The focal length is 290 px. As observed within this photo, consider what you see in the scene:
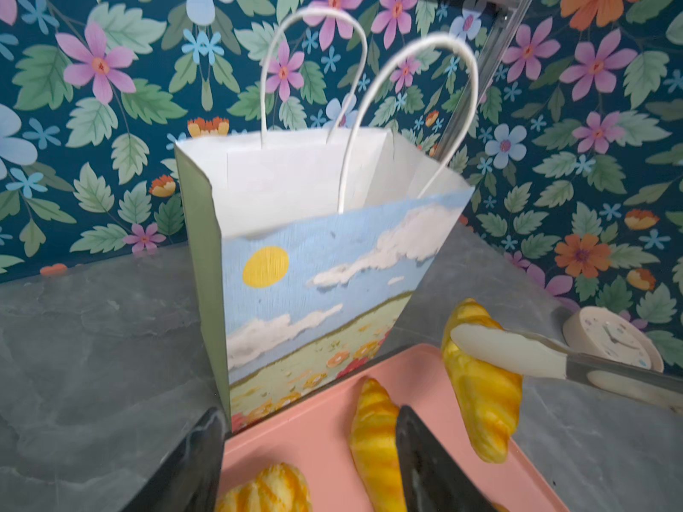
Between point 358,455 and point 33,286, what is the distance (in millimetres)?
481

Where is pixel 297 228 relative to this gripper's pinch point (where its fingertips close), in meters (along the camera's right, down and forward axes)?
(-0.014, -0.066, 0.066)

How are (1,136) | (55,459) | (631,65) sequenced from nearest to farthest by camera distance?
(55,459)
(1,136)
(631,65)

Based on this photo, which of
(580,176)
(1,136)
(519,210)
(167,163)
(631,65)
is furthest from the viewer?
(519,210)

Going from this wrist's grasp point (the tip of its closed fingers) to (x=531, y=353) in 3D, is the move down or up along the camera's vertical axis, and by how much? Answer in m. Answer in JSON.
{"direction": "down", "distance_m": 0.024}

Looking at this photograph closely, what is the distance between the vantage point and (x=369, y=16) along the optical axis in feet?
1.519

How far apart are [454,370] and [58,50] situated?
520 millimetres

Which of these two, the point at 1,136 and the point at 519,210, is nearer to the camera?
the point at 1,136

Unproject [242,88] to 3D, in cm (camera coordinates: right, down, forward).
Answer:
(-14.9, -23.2, 41.4)

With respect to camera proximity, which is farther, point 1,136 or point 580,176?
point 580,176

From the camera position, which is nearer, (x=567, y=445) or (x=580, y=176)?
(x=567, y=445)

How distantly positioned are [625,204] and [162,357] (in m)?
0.799

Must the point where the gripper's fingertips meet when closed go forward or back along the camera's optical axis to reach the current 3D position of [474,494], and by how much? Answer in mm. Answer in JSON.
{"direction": "back", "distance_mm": 30}

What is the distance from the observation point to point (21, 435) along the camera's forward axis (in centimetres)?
25.4

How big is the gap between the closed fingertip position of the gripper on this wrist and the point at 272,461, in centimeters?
26.9

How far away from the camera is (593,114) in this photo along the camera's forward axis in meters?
0.576

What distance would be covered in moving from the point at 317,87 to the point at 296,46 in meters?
0.070

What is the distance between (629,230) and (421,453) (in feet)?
2.347

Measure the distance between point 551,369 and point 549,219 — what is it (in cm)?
52.7

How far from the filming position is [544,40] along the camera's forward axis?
23.65 inches

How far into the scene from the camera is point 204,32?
0.347 m

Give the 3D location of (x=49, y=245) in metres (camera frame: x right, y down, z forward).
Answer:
(-0.428, -0.015, 0.375)

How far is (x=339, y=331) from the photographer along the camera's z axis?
291 millimetres

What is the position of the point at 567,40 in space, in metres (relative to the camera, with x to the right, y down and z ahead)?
(0.409, -0.369, 0.576)

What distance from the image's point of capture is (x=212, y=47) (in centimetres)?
36.1

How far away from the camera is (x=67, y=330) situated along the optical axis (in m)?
0.331

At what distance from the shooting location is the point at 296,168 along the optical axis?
0.261m
